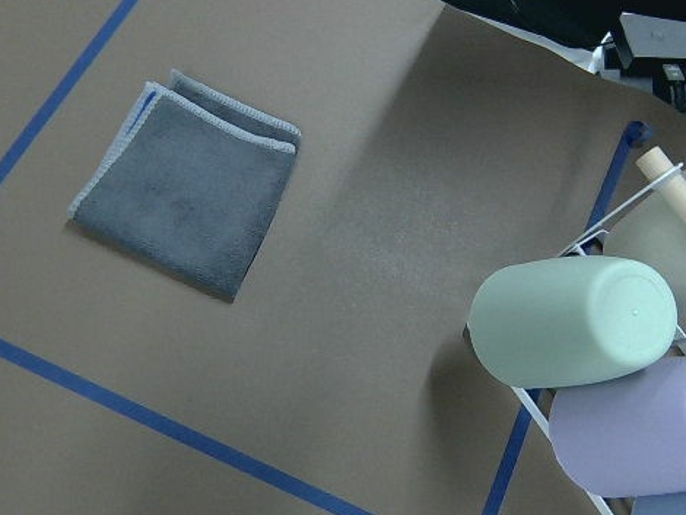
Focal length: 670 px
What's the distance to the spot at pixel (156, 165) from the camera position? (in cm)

47.8 cm.

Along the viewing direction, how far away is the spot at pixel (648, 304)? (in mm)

325 mm.

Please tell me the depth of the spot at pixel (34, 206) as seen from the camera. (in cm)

47.2 cm.

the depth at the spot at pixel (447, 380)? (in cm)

46.1 cm.

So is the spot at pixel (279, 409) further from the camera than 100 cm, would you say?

Nope.

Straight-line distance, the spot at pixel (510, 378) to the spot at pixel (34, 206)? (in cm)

33.6 cm.

